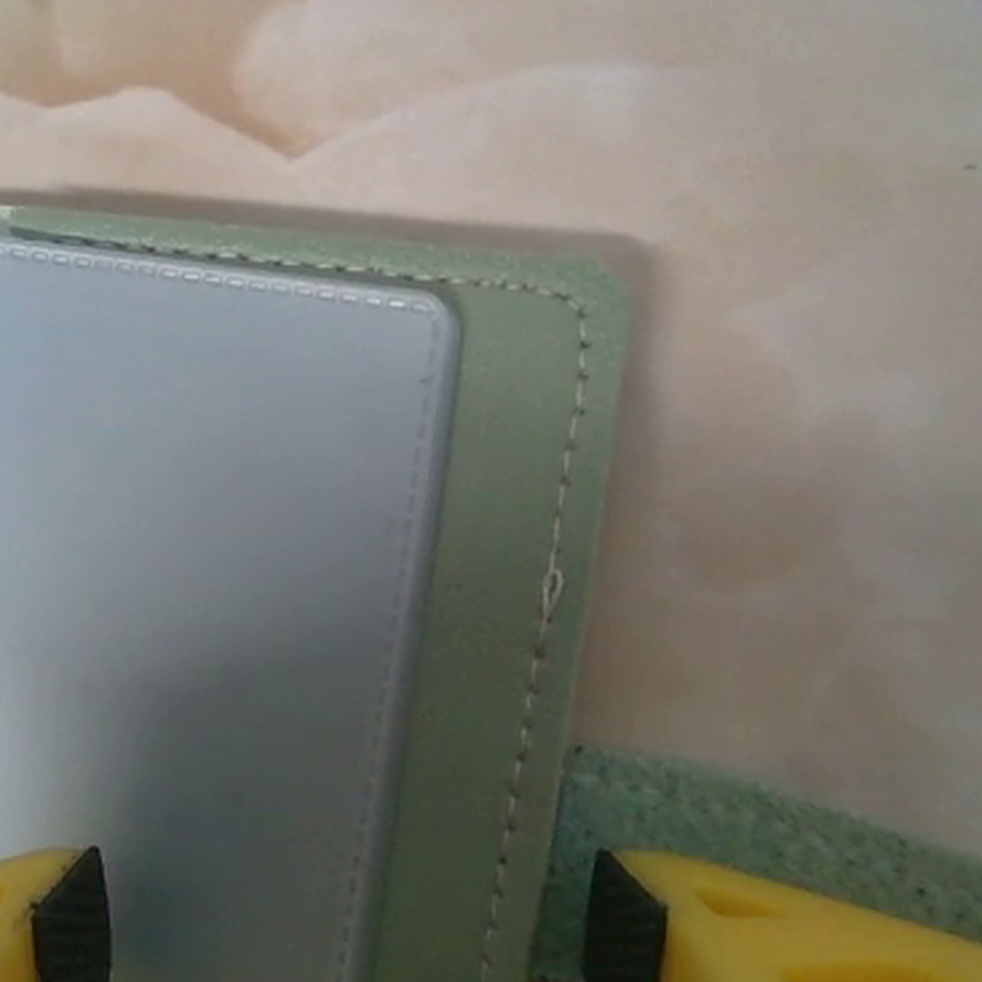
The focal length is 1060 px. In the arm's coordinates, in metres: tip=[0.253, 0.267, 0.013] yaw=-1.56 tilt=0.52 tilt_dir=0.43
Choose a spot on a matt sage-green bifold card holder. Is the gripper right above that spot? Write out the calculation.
Matt sage-green bifold card holder: at (169, 547)
Where the gripper would land: (352, 901)
Gap right in the picture ≈ -0.017 m
Gap up in the picture ≈ 0.031 m
Picture right, in the arm's axes = (cos(yaw), sin(yaw)) = (cos(-1.56), sin(-1.56)) = (0.011, -1.000)
Picture up, in the arm's axes = (-sin(yaw), cos(yaw)) = (1.000, 0.011)
Move = gap right * picture right + gap up * picture up = -0.017 * (0.011, -1.000) + 0.031 * (1.000, 0.011) = (0.031, 0.017) m
New position = tip + move = (0.253, 0.267) + (0.031, 0.017) = (0.284, 0.284) m
Distance to move = sqrt(0.031^2 + 0.017^2) = 0.035 m
Lined up (within 0.02 m)? 0.035 >= 0.02, so no
